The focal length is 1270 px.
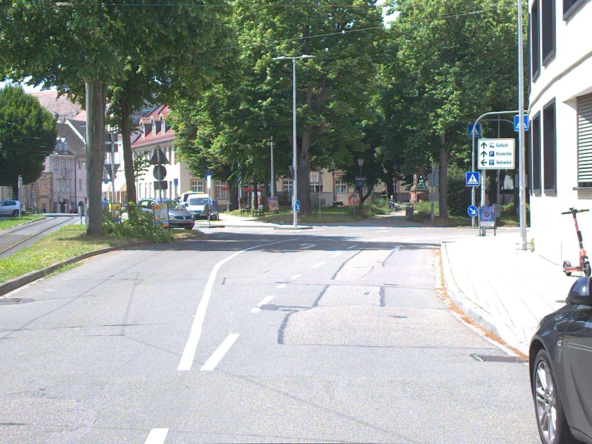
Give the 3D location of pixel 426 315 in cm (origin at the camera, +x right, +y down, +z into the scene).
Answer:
(181, 130, 1766)

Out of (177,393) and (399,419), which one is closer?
(399,419)

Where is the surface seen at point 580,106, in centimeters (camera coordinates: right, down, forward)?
(575, -232, 2564)

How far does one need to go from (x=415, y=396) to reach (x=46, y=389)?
10.0 ft

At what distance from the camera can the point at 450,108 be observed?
253ft

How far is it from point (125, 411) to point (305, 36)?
2603 inches

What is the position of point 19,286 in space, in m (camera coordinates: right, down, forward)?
(-4.86, 1.12, 22.24)

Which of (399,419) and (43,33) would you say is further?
(43,33)

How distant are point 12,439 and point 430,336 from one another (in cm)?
726

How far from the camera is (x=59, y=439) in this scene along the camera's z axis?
27.2ft

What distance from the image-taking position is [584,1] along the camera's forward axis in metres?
25.4

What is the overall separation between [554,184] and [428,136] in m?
43.8

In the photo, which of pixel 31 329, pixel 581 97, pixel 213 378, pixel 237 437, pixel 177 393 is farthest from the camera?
pixel 581 97

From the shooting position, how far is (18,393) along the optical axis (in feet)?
33.8

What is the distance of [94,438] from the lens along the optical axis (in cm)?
818

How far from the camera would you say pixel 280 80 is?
236ft

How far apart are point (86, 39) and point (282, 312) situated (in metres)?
23.7

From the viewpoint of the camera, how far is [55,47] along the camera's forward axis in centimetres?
4034

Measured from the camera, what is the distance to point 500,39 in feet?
248

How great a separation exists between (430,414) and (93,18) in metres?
31.9

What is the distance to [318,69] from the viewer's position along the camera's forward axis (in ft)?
237

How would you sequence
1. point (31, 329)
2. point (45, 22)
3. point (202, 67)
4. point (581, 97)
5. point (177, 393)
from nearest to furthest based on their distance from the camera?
point (177, 393), point (31, 329), point (581, 97), point (45, 22), point (202, 67)

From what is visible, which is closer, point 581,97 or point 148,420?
point 148,420
